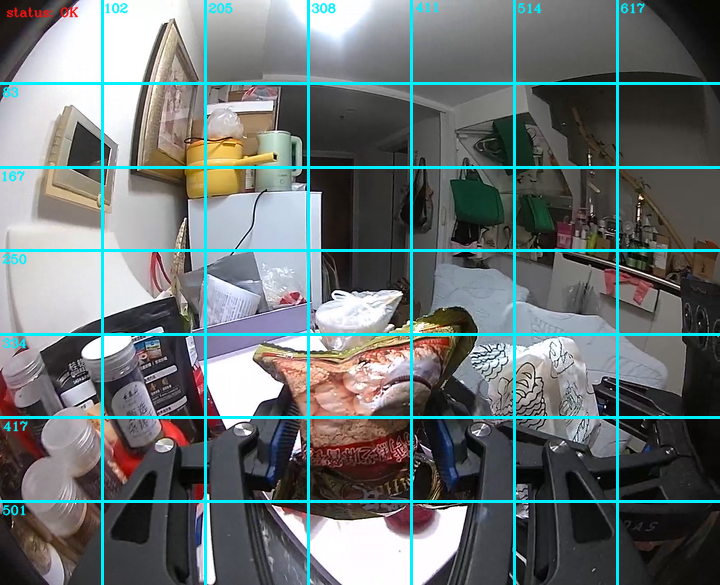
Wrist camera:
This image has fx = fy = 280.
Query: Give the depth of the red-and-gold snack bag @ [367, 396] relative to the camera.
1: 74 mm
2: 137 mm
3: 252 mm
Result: 1
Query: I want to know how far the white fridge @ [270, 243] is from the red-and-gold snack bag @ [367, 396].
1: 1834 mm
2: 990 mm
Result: 2
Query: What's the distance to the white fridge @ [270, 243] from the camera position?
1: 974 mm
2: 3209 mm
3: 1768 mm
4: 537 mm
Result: 1
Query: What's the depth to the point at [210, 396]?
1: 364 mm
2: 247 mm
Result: 1
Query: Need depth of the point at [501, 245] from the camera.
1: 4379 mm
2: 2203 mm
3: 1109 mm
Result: 2
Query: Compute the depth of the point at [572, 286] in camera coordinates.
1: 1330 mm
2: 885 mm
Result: 1
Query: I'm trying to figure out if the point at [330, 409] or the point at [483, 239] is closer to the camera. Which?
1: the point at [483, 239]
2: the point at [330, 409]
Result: 2
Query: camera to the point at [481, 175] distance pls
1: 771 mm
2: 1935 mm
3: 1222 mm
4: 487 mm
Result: 2
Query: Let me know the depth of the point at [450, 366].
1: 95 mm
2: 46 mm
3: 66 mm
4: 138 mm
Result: 1
